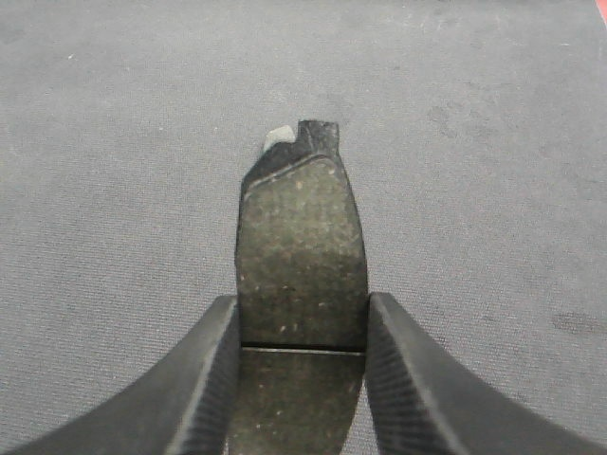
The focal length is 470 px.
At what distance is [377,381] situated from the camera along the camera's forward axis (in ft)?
0.362

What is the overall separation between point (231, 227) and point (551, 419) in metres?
0.264

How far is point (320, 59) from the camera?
1.750 feet

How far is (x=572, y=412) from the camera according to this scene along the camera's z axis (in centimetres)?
29.8

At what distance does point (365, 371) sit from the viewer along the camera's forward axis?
0.405ft

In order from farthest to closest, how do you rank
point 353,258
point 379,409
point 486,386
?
point 353,258 > point 379,409 > point 486,386

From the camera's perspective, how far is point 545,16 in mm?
560

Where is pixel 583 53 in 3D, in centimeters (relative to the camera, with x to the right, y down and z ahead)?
(30.4, -17.1, 51.3)

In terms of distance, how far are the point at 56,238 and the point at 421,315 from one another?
0.304 meters

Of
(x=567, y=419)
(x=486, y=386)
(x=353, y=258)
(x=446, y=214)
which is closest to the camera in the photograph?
(x=486, y=386)

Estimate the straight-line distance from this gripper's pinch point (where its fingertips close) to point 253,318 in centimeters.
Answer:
1.8

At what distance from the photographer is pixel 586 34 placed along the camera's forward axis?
1.753 feet

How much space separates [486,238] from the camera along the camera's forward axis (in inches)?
14.91

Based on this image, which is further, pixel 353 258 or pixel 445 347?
pixel 445 347

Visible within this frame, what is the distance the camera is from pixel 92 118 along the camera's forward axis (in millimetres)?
491

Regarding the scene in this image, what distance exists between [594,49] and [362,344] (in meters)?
0.532

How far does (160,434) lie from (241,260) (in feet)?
0.230

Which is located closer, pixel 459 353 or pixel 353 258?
pixel 353 258

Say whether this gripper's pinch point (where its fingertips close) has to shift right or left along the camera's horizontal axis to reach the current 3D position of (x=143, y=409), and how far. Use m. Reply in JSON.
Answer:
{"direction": "left", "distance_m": 0.023}

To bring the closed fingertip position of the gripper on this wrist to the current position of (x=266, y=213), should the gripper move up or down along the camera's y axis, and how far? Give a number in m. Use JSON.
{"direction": "up", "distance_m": 0.029}

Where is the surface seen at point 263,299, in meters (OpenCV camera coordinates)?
(-0.011, 0.024, 0.131)

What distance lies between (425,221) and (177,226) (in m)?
0.208

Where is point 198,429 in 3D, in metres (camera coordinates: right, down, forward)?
(-0.017, 0.035, 0.077)

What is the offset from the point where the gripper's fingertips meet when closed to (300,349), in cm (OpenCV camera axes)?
(-0.1, 0.9, 1.3)

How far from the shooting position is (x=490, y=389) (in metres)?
0.077

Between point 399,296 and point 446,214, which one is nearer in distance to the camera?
point 399,296

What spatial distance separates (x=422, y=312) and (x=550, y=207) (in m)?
0.150
